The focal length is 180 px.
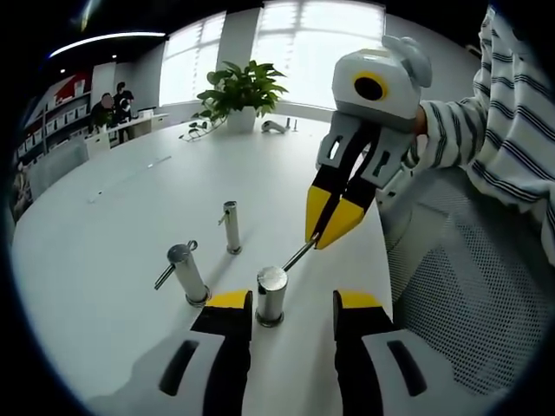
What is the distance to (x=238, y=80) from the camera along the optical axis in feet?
2.10

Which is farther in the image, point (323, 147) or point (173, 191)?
point (173, 191)

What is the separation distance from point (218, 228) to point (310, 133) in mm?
861

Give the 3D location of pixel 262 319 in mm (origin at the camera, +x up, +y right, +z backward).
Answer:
(-91, -23, -135)

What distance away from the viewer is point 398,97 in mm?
96

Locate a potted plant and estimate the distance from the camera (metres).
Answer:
(238, 87), 0.634 metres

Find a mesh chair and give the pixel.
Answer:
(451, 287)

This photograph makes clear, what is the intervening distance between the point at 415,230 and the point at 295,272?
7.97 inches

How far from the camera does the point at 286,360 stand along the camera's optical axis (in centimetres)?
11.2

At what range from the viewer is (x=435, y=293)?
0.464ft

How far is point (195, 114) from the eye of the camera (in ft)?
2.19

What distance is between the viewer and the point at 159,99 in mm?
2623

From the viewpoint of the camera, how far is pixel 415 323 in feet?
0.45

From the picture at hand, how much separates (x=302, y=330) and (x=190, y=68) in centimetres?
385.5

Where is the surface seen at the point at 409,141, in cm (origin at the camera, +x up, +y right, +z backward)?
(6.0, 10.2, -12.4)

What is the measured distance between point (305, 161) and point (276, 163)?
91mm

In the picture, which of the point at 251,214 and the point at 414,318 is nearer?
the point at 414,318

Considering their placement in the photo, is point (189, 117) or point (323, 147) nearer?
point (323, 147)

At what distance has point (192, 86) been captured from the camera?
2381 millimetres
